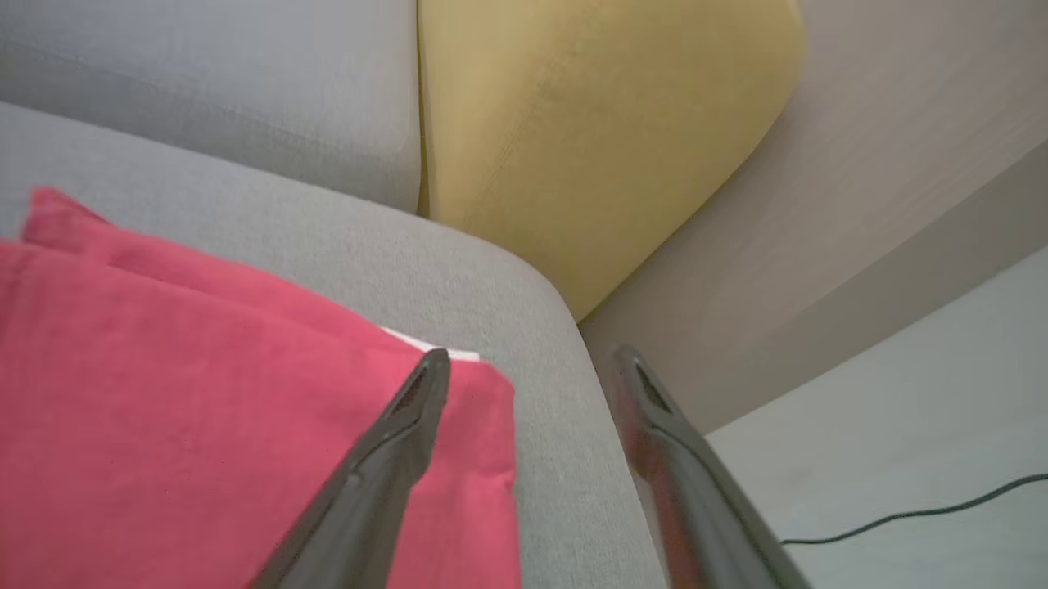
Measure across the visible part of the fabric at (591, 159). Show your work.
True size ≈ 39.7 cm
Endpoints: (427, 159), (743, 159)
Size in pixels = 743 − 427 = 316 px
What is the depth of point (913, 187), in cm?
37.8
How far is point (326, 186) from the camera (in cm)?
42.1
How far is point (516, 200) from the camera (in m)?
0.460
